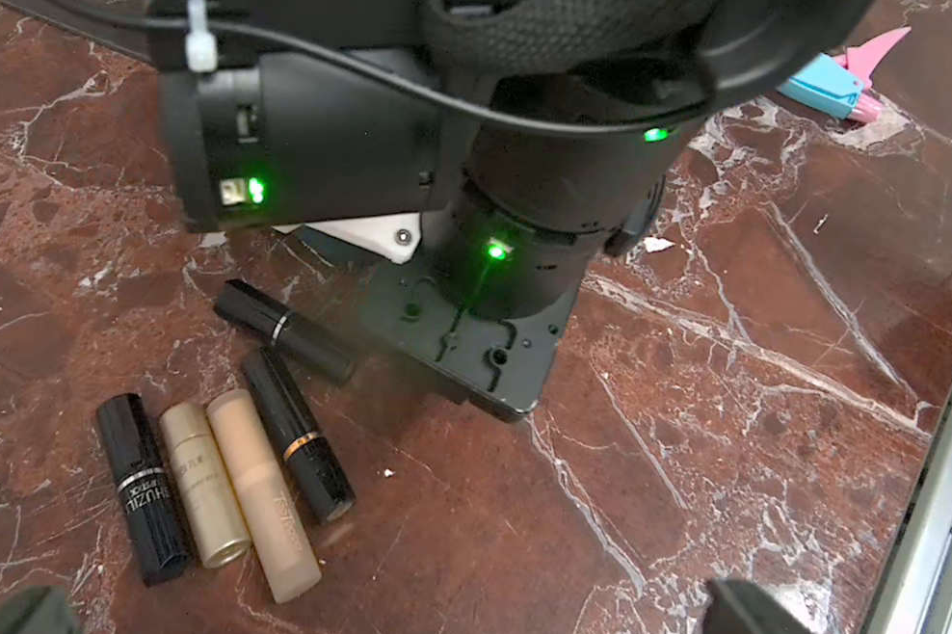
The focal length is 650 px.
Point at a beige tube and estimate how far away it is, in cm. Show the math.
Location: (263, 491)
Endpoints: (224, 394), (300, 593)
Size in pixels = √((300 − 224)² + (593 − 394)²) = 213 px
Actual size ≈ 8.4 cm
Depth = focal length × actual size ÷ size in pixels = 650 × 8.4 ÷ 213 = 25.6 cm
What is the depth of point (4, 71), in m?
0.435
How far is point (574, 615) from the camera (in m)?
0.262
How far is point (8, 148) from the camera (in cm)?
39.6
